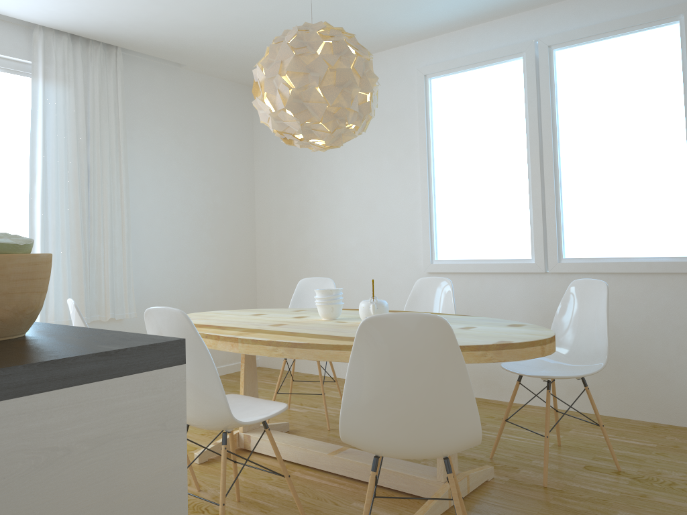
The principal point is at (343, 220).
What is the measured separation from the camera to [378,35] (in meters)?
4.49

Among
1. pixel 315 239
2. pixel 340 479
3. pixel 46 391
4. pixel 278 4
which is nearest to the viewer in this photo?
pixel 46 391

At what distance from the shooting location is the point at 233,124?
18.3 ft

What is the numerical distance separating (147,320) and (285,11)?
2553 mm

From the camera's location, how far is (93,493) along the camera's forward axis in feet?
2.66

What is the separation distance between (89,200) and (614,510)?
12.4ft

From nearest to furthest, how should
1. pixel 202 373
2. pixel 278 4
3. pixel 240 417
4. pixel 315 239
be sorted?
1. pixel 202 373
2. pixel 240 417
3. pixel 278 4
4. pixel 315 239

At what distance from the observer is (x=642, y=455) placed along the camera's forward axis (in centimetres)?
302

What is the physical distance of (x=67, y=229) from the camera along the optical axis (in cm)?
418

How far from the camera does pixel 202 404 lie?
6.89 feet

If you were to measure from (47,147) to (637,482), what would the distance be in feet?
13.4

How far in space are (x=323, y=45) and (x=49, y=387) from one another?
224cm

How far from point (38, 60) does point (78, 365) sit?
13.1 feet

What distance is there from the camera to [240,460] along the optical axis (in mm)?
3112

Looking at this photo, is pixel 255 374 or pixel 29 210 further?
pixel 29 210

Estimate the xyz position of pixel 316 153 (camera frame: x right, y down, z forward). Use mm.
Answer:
(-242, -588, 5278)

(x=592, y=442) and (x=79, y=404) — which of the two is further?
(x=592, y=442)

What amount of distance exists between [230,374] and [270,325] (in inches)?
105

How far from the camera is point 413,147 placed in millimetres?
4652

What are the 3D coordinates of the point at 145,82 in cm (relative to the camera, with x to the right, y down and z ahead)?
(-162, -113, 487)

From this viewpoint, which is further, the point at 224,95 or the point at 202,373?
the point at 224,95

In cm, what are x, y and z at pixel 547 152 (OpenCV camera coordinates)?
(136, -45, 395)

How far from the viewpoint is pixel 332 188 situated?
5.15 meters
